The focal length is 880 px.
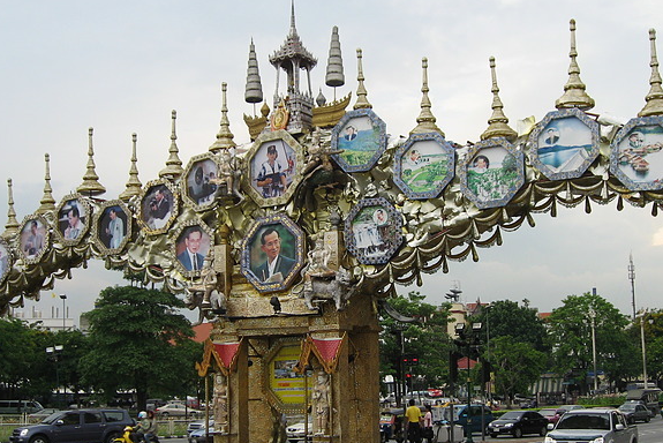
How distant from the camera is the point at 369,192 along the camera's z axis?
26204 mm

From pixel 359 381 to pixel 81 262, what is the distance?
12667 millimetres

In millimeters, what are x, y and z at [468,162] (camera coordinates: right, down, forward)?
(3782, -1637, 24190)

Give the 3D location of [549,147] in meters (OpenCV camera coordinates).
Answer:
(5.72, -1.95, 23.00)

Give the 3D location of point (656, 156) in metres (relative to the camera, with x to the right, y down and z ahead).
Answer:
(8.07, -1.62, 21.66)

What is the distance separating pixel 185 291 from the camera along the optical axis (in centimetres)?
2872

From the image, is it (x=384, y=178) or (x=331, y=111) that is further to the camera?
(x=331, y=111)

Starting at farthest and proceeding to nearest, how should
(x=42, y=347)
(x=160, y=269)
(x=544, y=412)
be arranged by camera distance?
(x=42, y=347), (x=544, y=412), (x=160, y=269)

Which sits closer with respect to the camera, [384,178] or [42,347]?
[384,178]

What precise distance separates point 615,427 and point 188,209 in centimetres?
1514

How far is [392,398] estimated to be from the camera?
76.2 meters

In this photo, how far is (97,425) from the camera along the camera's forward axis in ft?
106

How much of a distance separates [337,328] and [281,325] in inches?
91.9

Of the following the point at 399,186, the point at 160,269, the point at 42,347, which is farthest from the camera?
the point at 42,347

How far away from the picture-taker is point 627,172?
859 inches

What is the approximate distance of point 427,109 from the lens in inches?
1032

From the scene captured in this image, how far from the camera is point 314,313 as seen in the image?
2630 cm

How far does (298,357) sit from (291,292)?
7.44ft

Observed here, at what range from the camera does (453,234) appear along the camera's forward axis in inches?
959

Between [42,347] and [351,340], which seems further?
[42,347]

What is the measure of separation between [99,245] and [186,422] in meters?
29.4

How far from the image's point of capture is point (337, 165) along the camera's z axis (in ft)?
87.5

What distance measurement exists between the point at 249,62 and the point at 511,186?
14674 mm
